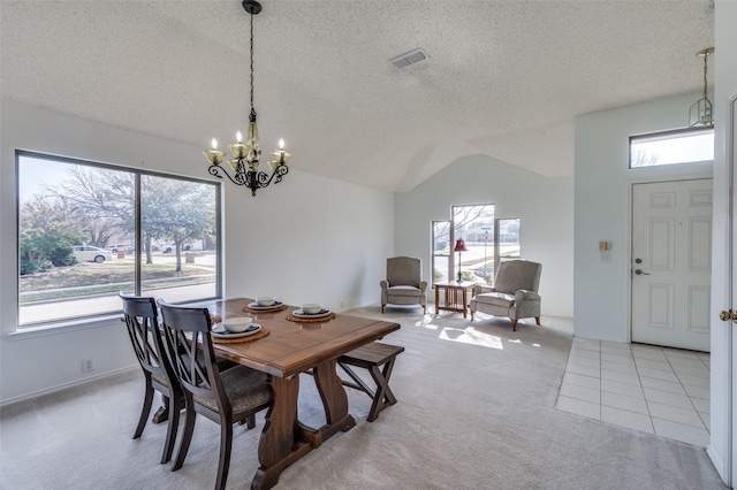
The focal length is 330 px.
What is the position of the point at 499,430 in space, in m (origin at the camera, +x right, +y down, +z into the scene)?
(0.90, 1.28, 2.28)

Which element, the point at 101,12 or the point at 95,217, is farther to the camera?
the point at 95,217

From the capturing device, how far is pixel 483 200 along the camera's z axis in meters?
6.38

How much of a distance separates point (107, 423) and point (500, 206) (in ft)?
20.1

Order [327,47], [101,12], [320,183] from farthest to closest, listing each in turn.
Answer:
[320,183] → [327,47] → [101,12]

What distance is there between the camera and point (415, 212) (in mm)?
7293

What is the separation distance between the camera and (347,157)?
5.37 meters

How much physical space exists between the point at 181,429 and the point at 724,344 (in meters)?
3.42

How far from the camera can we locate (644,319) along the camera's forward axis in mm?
3979

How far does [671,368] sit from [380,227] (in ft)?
16.6

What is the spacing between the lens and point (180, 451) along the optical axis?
193cm

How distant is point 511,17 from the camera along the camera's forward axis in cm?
262

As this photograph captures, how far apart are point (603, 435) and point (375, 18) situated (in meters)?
3.47

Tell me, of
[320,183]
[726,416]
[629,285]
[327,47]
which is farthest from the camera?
[320,183]

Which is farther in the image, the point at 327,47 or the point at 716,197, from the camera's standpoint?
the point at 327,47

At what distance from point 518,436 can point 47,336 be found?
3.90 m

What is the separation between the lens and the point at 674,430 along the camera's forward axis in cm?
225

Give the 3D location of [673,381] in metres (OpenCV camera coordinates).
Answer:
(2.76, 1.24, 2.99)

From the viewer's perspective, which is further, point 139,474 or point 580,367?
point 580,367

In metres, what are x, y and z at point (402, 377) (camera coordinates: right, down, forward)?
(0.33, 1.28, 3.17)

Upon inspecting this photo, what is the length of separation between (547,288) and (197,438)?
18.3 feet

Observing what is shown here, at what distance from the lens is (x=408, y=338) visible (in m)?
4.41

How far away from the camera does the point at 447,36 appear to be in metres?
2.82
